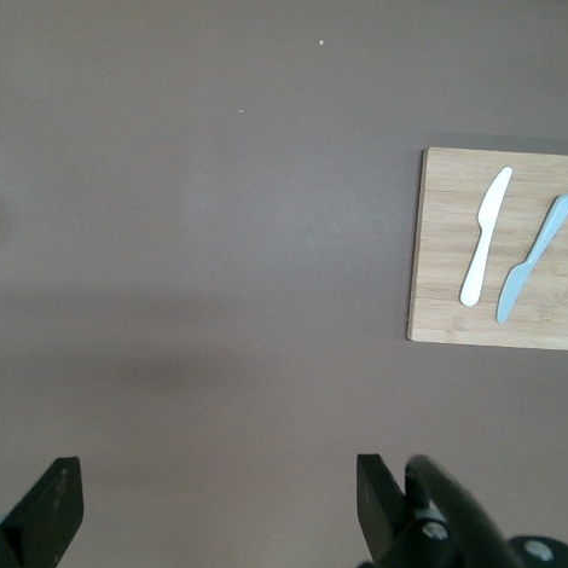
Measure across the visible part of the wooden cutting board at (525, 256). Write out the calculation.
Real size: about 23.7 cm
Opposite edges: (520, 346), (531, 154)
Size in pixels = sqrt((531 - 520)^2 + (346 - 154)^2) = 192 px
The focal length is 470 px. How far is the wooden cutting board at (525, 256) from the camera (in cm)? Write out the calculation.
Distance from the camera = focal length * real size / size in pixels = 470 * 23.7 / 192 = 58.0 cm
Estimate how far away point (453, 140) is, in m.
0.58
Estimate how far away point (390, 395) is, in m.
0.61
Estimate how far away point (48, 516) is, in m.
0.12
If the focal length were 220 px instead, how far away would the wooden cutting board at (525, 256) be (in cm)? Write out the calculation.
Distance from the camera = focal length * real size / size in pixels = 220 * 23.7 / 192 = 27.2 cm
